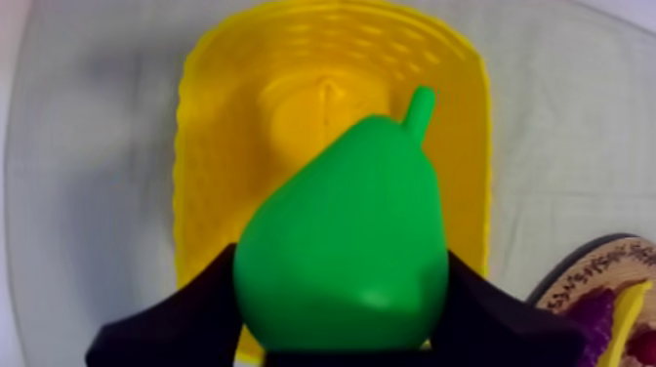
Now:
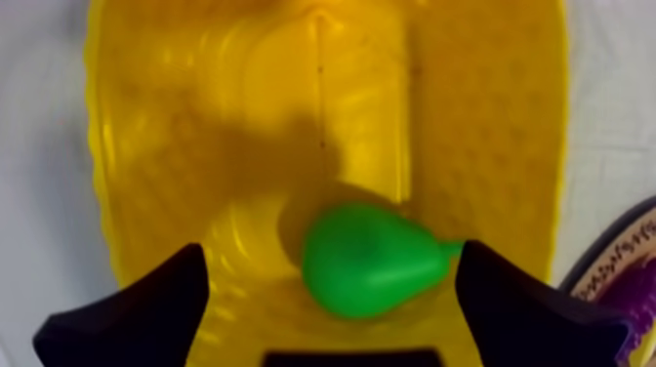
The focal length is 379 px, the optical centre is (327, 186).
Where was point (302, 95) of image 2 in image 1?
[311, 141]
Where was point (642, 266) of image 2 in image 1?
[596, 296]
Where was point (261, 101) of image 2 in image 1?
[281, 143]
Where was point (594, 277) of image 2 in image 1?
[549, 303]
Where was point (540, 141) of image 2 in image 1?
[473, 170]
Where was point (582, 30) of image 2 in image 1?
[535, 97]
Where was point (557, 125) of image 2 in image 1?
[483, 158]
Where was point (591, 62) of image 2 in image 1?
[542, 123]
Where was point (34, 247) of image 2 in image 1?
[81, 239]
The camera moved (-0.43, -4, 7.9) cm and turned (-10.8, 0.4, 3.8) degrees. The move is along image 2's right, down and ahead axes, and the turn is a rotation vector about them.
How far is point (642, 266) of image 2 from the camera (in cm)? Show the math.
In image 1: (596, 296)
Lens distortion: too large to triangulate
Depth by eye ≈ 25.9 cm
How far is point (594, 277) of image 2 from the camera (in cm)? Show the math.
In image 1: (549, 303)
Lens distortion: too large to triangulate
Depth by eye ≈ 26.8 cm
